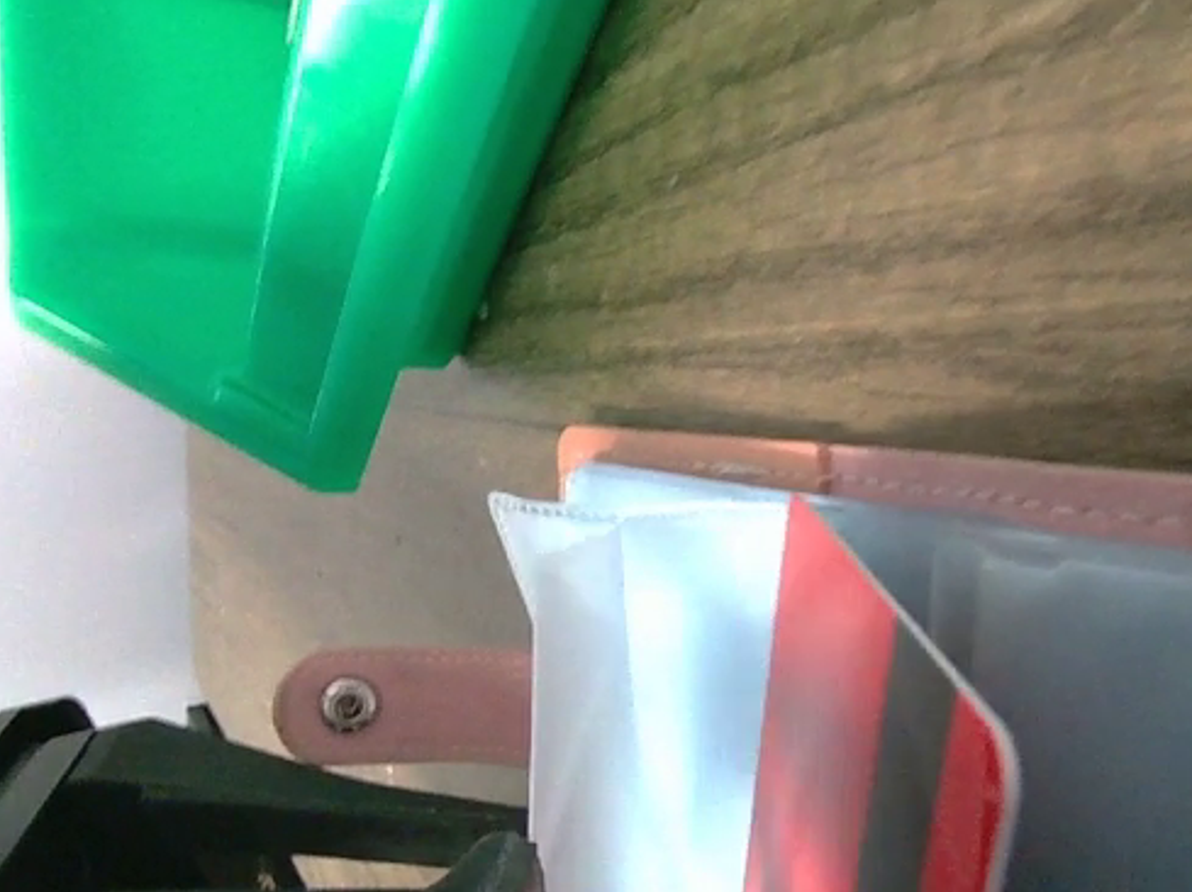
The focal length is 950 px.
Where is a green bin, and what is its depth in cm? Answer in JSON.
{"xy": [286, 147], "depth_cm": 13.5}
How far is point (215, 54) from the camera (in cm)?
21.6
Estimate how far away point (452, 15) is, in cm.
11.0
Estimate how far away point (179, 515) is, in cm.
65.5
